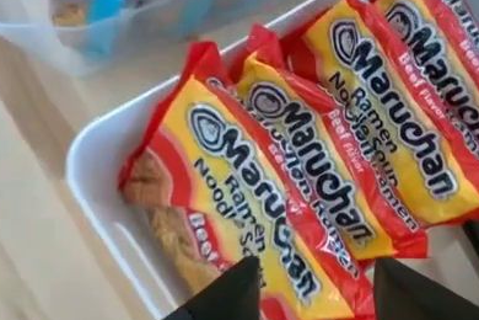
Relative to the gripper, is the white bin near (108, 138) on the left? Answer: Yes.
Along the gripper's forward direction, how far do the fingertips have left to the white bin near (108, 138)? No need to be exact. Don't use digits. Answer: Four inches.
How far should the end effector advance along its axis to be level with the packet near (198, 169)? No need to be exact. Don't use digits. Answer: Three inches.
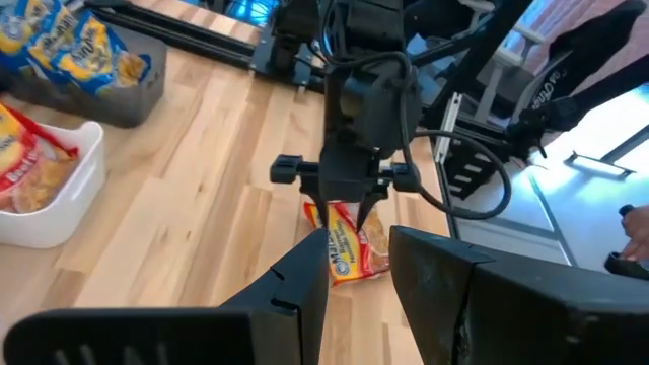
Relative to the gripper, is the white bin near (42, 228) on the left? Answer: Yes.
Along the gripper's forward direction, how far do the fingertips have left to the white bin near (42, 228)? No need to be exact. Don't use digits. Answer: Eight inches.
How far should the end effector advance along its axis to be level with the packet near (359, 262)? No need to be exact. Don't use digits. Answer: Eleven inches.
